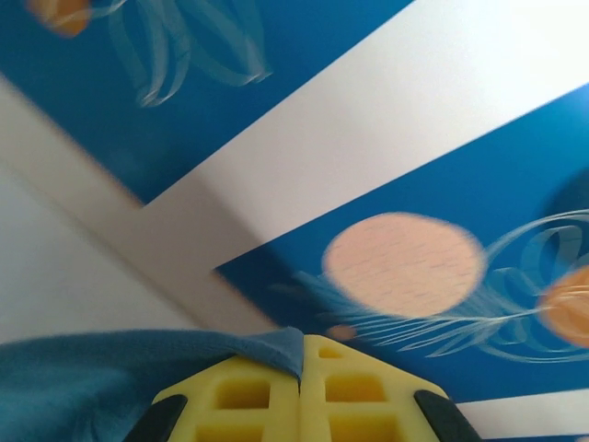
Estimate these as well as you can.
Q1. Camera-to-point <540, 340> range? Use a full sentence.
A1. From the lens, point <540, 340> is about 44.2 cm away.

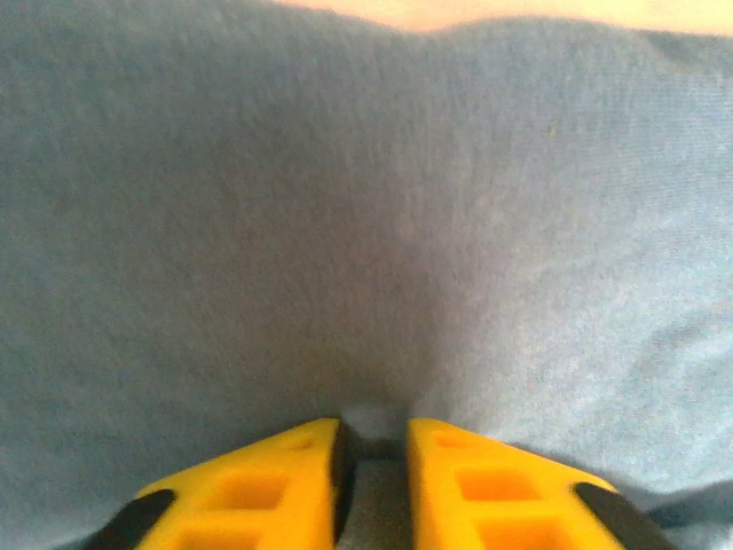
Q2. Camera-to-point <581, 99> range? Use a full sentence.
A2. From the lens, point <581, 99> is about 8.7 cm away.

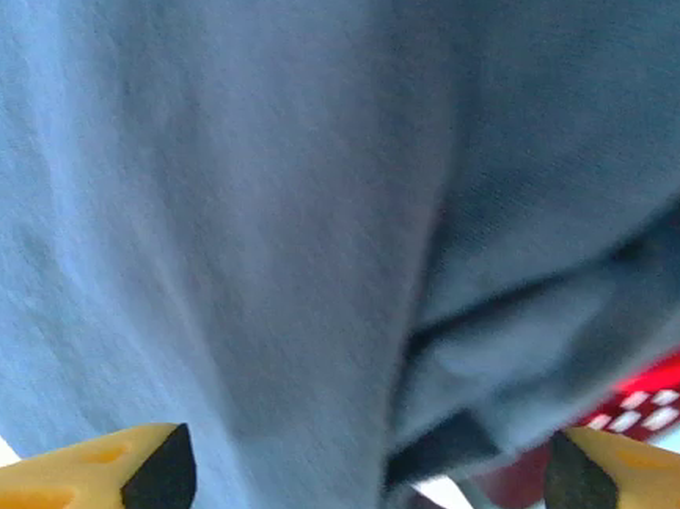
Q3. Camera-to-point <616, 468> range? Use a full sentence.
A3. From the lens, point <616, 468> is about 7.4 cm away.

